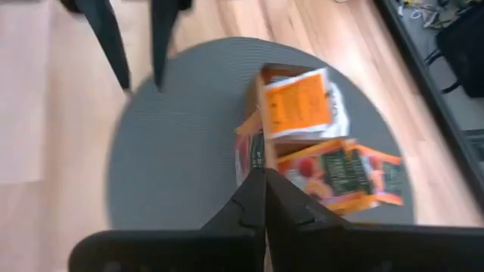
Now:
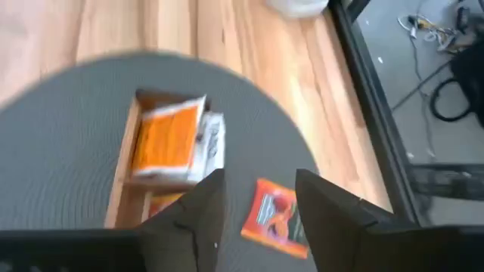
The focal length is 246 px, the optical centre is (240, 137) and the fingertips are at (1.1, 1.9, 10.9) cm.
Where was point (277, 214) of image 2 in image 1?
[374, 172]
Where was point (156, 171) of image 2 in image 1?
[294, 132]
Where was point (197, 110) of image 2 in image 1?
[320, 79]
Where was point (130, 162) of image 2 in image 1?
[269, 126]
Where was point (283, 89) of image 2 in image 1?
[347, 65]
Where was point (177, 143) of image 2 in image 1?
[309, 107]
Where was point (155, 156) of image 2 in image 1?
[289, 119]
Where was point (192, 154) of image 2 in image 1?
[330, 114]
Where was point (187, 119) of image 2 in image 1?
[313, 86]
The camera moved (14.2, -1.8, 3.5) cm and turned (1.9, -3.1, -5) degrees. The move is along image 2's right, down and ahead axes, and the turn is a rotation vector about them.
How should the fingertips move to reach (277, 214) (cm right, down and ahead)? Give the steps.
Match in image 1: (374, 172)
Lens distortion: small
With the camera's turn undone = (374, 172) rotated by (-1.9, 3.1, 5) degrees = (389, 194)
Parallax in x = 389 - 277 = 112 px
Pixels from centre = 389 - 240 = 149 px
Depth = (focal length × move right - pixels from centre × move ahead) / parallax = (246 × 14.2 - 149 × 3.5) / 112 = (3493.2 - 521.5) / 112 = 2971.7 / 112 = 26.5 cm
Right of the camera = (x - centre x) × depth / focal length = (277 - 240) × 26.5 / 246 = 4.0 cm
Down from the camera = (y - centre y) × depth / focal length = (214 - 137) × 26.5 / 246 = 8.3 cm
Offset = (right, down, depth) - fingertips = (4.0, 8.3, 26.5) - (1.1, 1.9, 10.9) = (2.9, 6.4, 15.6) cm
If I closed now, would that point be between the fingertips? no
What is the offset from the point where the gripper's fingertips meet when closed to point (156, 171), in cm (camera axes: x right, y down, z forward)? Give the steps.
Match in image 1: (294, 132)
Lens distortion: small
With the camera's turn undone = (294, 132) rotated by (-1.9, 3.1, 5) degrees = (308, 146)
Parallax in x = 308 - 156 = 152 px
Pixels from centre = 308 - 240 = 68 px
Depth = (focal length × move right - pixels from centre × move ahead) / parallax = (246 × 14.2 - 68 × 3.5) / 152 = (3493.2 - 238) / 152 = 3255.2 / 152 = 21.4 cm
Right of the camera = (x - centre x) × depth / focal length = (156 - 240) × 21.4 / 246 = -7.3 cm
Down from the camera = (y - centre y) × depth / focal length = (171 - 137) × 21.4 / 246 = 3.0 cm
Offset = (right, down, depth) - fingertips = (-7.3, 3.0, 21.4) - (1.1, 1.9, 10.9) = (-8.4, 1.1, 10.5) cm
If I closed now, would that point be between the fingertips? no
